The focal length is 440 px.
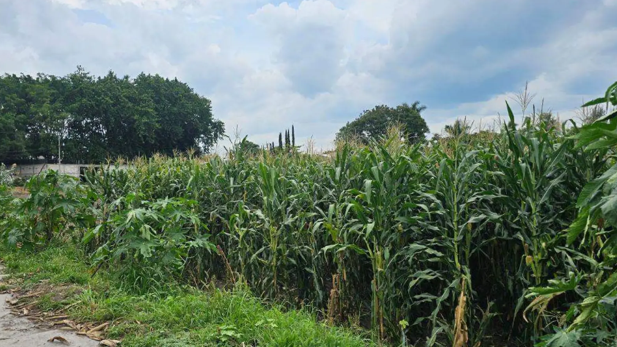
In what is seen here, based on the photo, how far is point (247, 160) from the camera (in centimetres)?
638

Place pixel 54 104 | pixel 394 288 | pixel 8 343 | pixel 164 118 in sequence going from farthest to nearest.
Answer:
pixel 164 118
pixel 54 104
pixel 394 288
pixel 8 343

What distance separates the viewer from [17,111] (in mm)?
33304

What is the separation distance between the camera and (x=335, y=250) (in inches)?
165

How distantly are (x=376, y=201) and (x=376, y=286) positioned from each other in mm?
746

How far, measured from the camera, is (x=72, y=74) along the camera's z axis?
38117 millimetres

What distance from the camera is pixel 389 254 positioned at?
3855mm

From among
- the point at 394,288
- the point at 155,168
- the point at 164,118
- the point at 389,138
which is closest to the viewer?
the point at 394,288

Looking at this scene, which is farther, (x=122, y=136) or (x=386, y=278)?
(x=122, y=136)

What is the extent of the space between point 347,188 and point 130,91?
121ft

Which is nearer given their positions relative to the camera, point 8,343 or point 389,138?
point 8,343

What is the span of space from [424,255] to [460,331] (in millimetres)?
705

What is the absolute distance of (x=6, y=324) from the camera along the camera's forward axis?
3.65m

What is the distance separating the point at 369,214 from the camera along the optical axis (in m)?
4.15

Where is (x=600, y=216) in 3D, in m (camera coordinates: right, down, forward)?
(1.80, 0.27, 2.80)

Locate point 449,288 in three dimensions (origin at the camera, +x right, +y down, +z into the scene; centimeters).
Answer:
(115, 94, 363)

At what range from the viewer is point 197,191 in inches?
244

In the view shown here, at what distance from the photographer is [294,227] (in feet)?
16.1

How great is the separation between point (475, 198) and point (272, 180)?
7.33ft

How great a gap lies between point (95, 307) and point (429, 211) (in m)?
3.10

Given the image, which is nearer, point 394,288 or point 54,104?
point 394,288

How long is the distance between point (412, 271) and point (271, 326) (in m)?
1.47

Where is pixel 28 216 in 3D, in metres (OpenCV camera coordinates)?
(-4.18, 0.65, 6.32)
